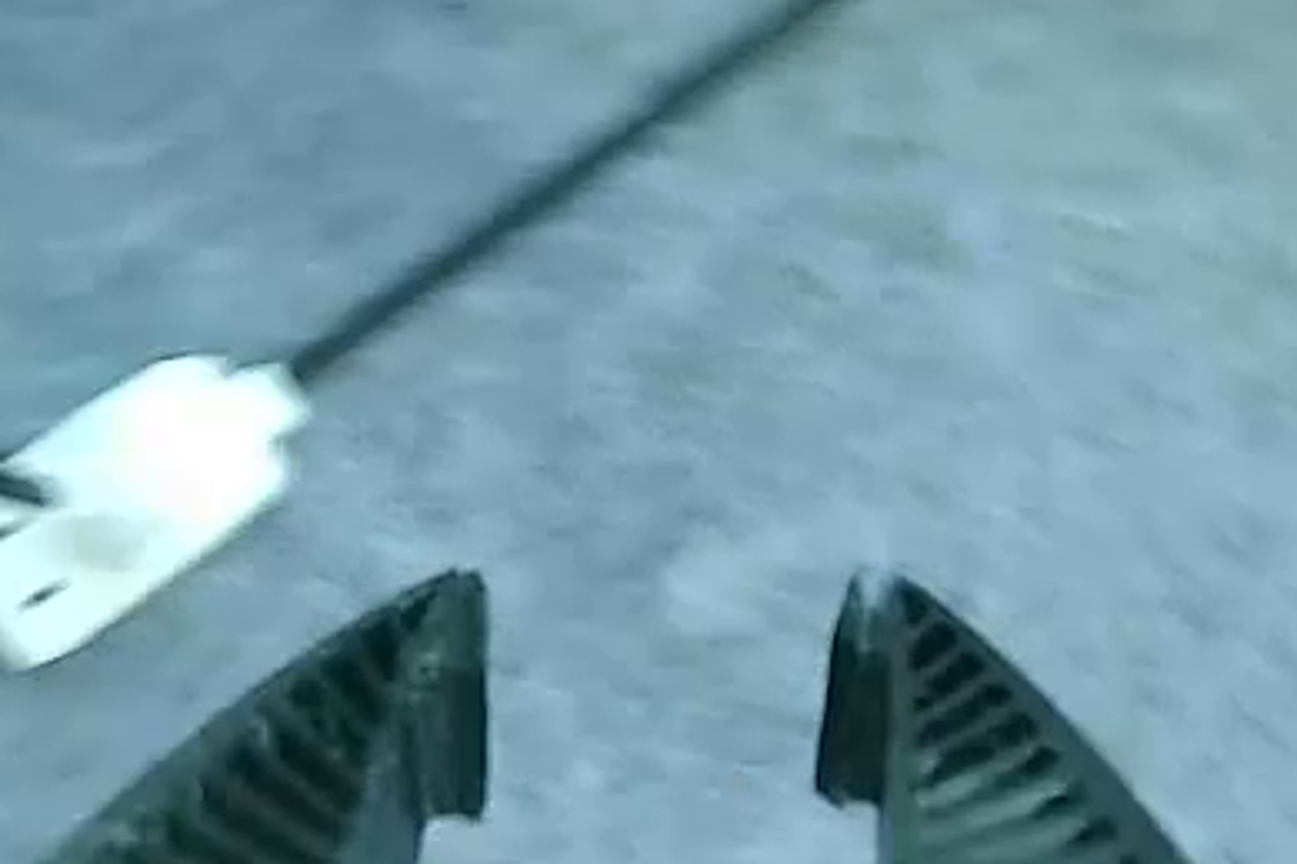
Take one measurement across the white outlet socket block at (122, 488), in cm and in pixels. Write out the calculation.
Real span: about 3.1 cm
Opposite edges: (71, 418), (182, 572)
Apparent span = sqrt((182 - 71)^2 + (572 - 418)^2) = 190 px
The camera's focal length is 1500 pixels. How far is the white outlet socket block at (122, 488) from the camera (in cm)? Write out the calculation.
Distance from the camera = focal length * real span / apparent span = 1500 * 3.1 / 190 = 24.5 cm
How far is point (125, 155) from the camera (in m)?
0.256
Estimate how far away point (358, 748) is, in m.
0.105
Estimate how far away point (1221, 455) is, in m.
0.262
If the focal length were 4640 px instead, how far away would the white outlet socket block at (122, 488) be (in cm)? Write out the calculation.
Distance from the camera = focal length * real span / apparent span = 4640 * 3.1 / 190 = 75.7 cm
